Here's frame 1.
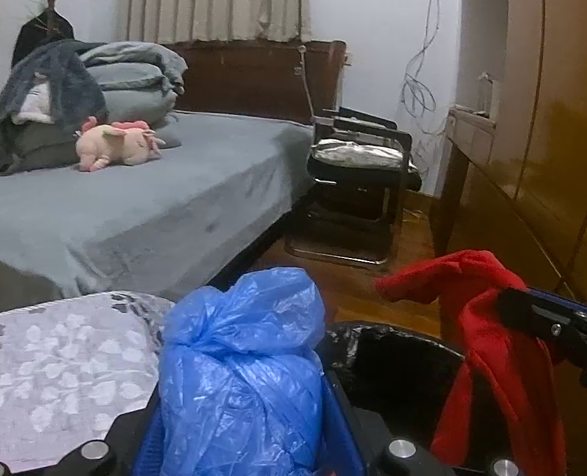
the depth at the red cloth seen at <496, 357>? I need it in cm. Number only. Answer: 15.9
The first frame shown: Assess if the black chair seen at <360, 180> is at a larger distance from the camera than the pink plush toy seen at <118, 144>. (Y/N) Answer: Y
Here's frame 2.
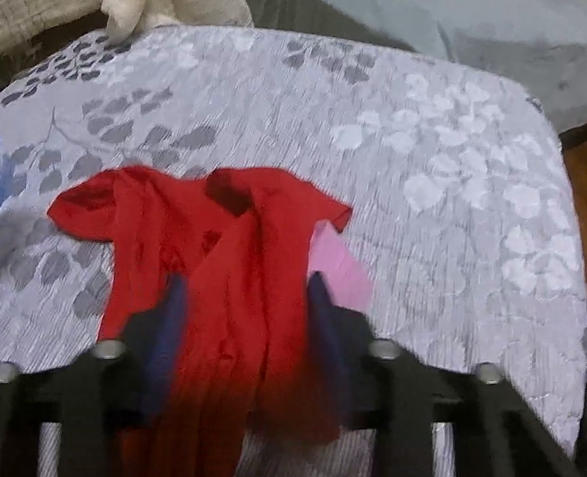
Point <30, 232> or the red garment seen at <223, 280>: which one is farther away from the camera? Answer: point <30, 232>
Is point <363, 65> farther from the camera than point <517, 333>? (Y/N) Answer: Y
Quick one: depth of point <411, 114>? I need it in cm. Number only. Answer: 24.0
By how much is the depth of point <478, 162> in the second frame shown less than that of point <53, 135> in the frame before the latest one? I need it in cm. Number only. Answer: 92.2
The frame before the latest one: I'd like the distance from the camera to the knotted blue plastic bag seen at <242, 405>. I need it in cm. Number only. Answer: 9.0
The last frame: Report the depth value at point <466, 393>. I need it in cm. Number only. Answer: 7.1
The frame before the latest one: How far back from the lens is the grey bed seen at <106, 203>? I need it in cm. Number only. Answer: 78.7
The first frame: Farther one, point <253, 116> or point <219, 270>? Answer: point <253, 116>
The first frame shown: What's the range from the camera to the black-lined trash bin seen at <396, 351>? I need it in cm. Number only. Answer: 38.2
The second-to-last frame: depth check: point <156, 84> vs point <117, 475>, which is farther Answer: point <156, 84>
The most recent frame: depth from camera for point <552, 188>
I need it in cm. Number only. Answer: 18.9
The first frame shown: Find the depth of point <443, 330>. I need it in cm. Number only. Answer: 122.7
